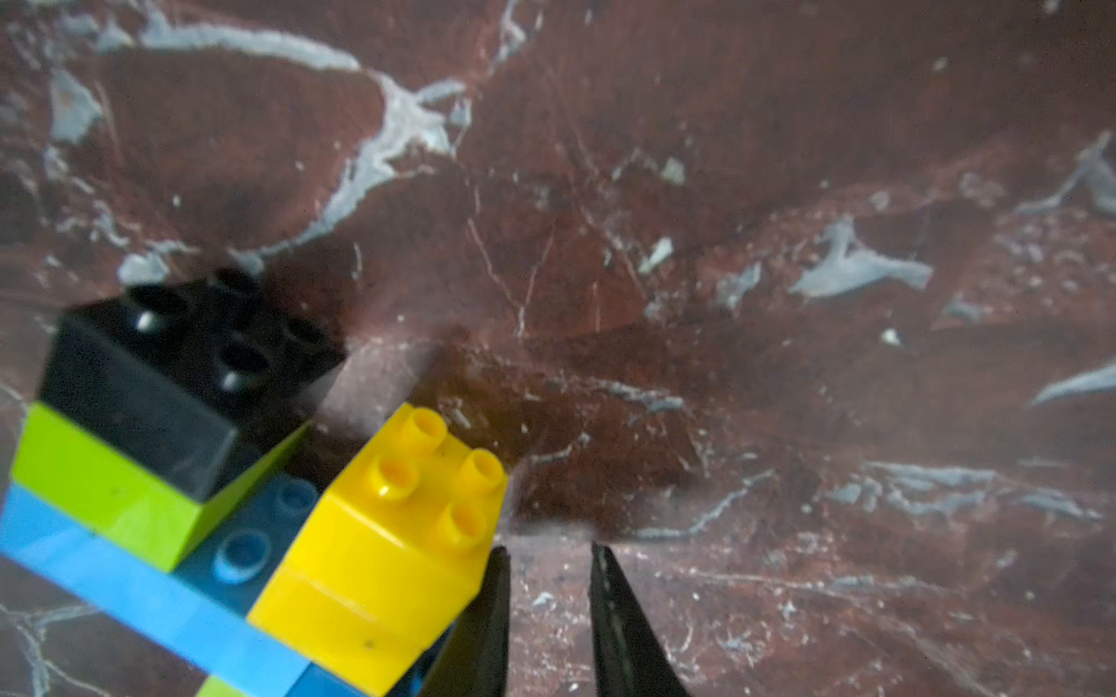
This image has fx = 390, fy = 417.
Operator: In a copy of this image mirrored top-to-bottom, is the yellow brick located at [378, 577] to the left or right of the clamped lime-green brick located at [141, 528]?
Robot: right
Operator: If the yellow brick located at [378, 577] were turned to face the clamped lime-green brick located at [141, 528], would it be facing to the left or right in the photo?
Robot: left
